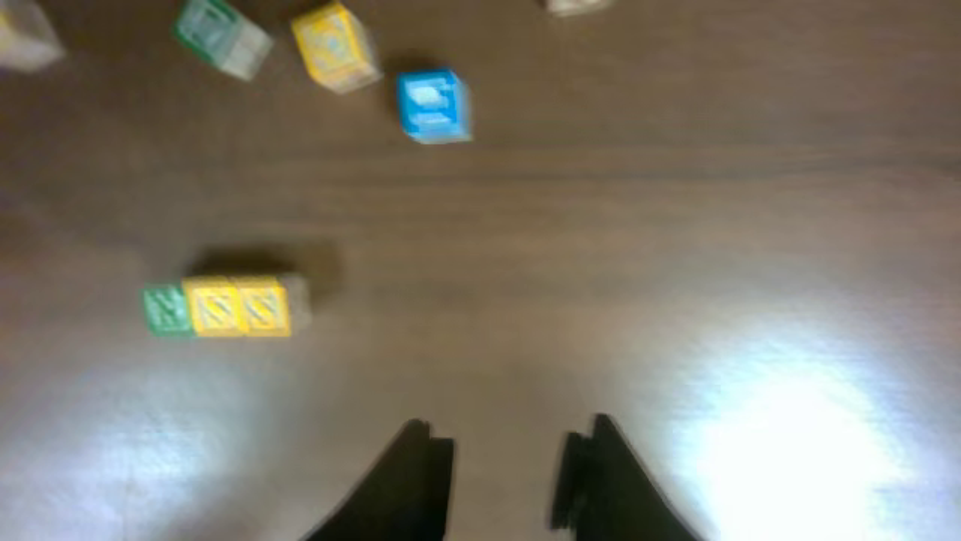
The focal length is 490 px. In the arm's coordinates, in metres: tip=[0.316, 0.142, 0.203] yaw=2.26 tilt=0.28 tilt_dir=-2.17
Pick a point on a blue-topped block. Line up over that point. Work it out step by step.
Blue-topped block: pixel (431, 90)
Going straight down, the gripper lands at: (505, 270)
Gap right in the picture ~ -0.040 m
Gap up in the picture ~ 0.102 m
Picture right, in the arm's axes = (cos(yaw), sin(yaw)) = (cos(2.26), sin(2.26)) = (-0.636, 0.772)
Picture up, in the arm's axes = (-sin(yaw), cos(yaw)) = (-0.772, -0.636)
Move = gap right * picture right + gap up * picture up = -0.040 * (-0.636, 0.772) + 0.102 * (-0.772, -0.636) = (-0.053, -0.096) m
New position = tip + move = (0.316, 0.142) + (-0.053, -0.096) = (0.263, 0.046) m
Length of the move = sqrt((-0.053)**2 + (-0.096)**2) = 0.110 m
Lined up already (within 0.02 m)? 0.110 >= 0.02, so no
